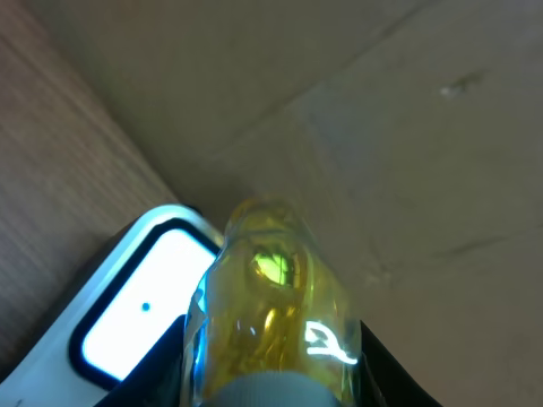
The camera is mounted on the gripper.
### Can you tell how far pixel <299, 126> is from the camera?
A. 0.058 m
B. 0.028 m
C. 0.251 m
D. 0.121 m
C.

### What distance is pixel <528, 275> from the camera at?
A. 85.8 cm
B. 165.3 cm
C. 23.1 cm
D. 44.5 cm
C.

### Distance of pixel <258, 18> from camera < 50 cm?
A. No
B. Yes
B.

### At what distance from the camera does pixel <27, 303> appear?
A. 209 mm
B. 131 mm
A.

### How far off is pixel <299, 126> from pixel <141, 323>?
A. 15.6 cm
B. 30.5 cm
A.

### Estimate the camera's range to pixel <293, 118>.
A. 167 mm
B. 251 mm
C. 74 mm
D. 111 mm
B.

